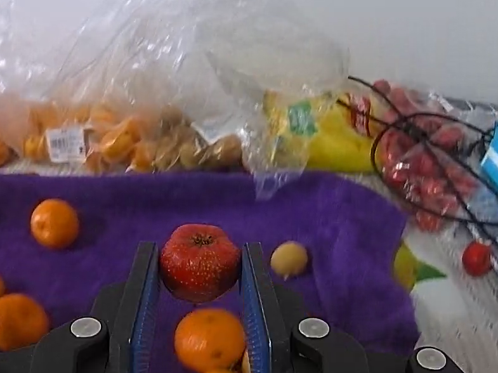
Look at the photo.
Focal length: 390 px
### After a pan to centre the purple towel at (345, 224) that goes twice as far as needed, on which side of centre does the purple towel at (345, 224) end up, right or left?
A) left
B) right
A)

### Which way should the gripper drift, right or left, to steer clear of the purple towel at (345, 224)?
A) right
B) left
B)

